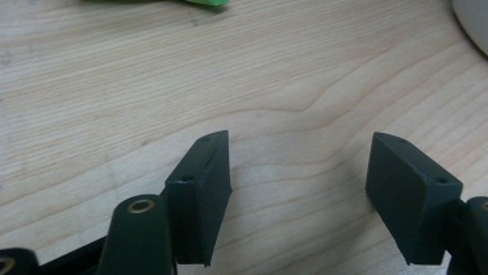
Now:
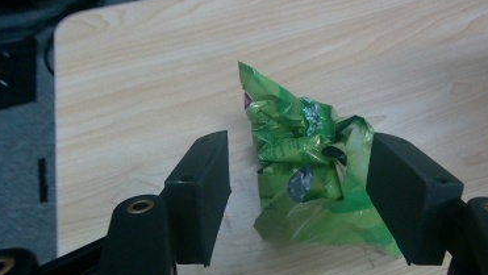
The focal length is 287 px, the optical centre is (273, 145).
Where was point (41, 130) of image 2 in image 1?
out of view
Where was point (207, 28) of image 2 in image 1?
out of view
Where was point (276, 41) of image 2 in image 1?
out of view
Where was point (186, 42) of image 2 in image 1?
out of view
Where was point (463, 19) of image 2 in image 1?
out of view
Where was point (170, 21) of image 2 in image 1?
out of view
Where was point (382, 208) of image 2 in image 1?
on the gripper
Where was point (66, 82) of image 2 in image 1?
out of view
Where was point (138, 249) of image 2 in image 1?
on the gripper
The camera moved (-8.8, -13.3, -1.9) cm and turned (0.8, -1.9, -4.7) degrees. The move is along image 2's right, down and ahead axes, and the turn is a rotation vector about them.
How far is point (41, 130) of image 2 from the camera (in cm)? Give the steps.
Same point in image 1: out of view, so can't triangulate
Depth by eye ≈ 92.0 cm
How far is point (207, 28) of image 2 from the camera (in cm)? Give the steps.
Same point in image 1: out of view, so can't triangulate
Depth by eye ≈ 25.6 cm
